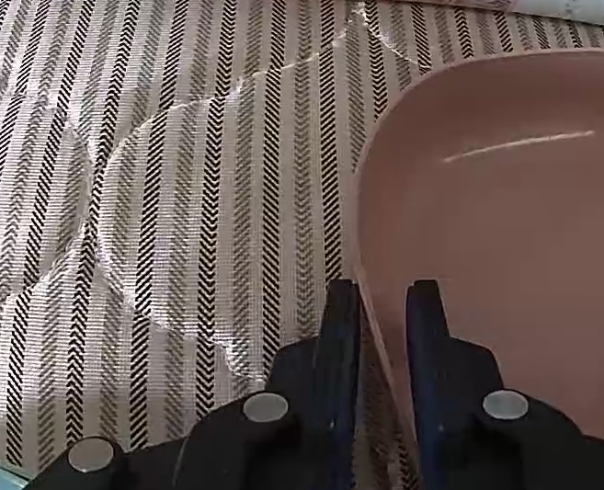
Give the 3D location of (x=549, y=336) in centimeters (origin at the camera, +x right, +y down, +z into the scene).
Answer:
(6.5, 2.6, 14.0)

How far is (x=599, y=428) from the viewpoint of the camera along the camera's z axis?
0.132 metres

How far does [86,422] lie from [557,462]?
0.339 feet

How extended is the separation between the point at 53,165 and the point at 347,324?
0.307ft

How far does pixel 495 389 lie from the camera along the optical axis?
0.085 m

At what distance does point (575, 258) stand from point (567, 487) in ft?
0.326

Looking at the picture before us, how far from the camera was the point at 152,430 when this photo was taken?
126 millimetres

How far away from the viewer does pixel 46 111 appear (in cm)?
15.0

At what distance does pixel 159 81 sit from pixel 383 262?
0.269 ft

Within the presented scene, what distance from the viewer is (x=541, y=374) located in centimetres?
13.6

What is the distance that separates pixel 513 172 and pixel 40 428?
0.144m

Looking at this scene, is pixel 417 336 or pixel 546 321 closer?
pixel 417 336

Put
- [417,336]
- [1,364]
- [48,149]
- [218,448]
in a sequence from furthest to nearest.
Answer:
[48,149] → [1,364] → [417,336] → [218,448]

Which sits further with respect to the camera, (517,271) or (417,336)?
(517,271)

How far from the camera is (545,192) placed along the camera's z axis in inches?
5.97

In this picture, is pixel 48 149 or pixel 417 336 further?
pixel 48 149

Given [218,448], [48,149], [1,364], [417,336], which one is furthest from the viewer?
[48,149]

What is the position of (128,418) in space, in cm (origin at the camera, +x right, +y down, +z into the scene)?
(-4.2, 4.2, 12.6)

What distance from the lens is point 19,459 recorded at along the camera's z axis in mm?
119

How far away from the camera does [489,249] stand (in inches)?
5.75

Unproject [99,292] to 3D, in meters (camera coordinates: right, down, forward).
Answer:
(-0.051, 0.013, 0.135)

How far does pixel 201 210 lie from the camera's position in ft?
0.477
